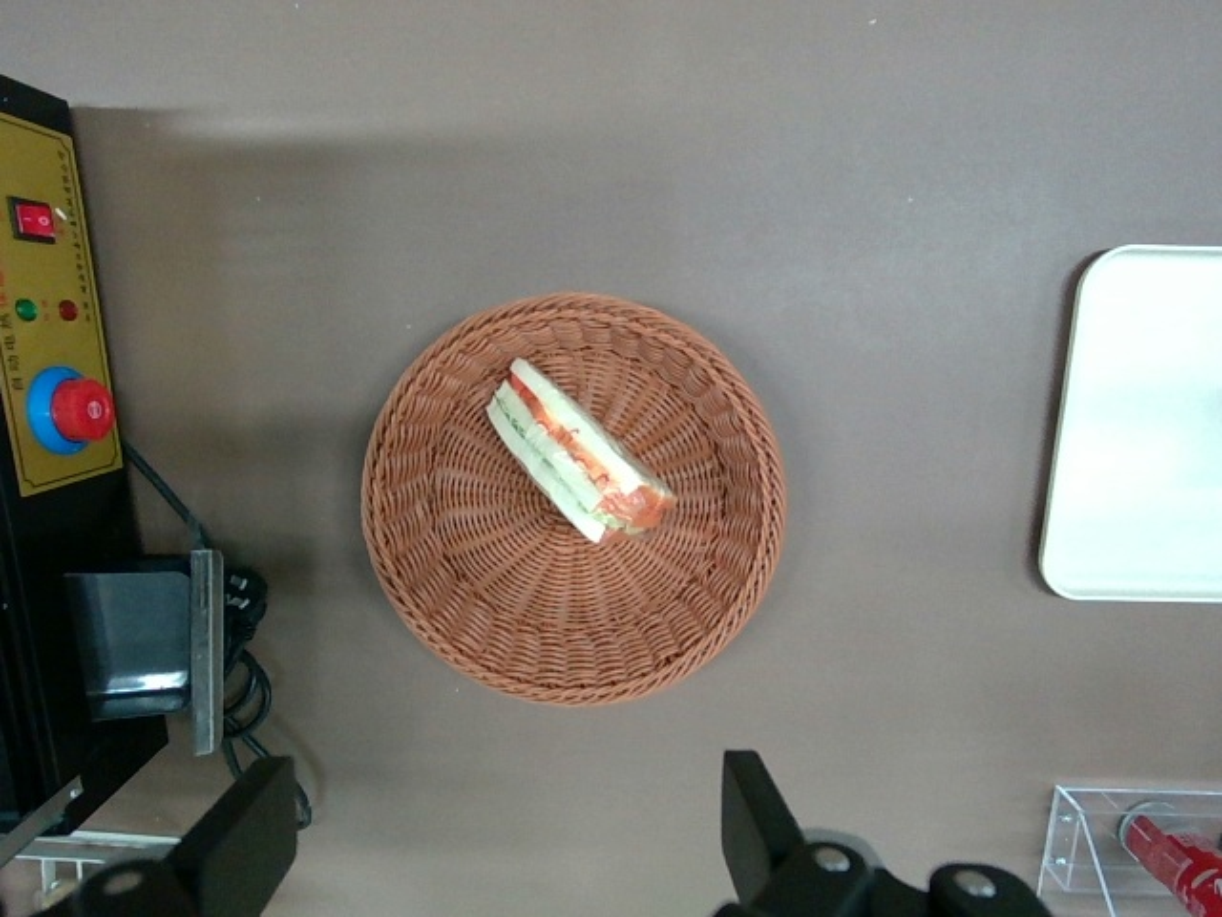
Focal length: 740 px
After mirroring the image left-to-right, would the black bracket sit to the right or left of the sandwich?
right
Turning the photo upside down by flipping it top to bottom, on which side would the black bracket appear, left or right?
left
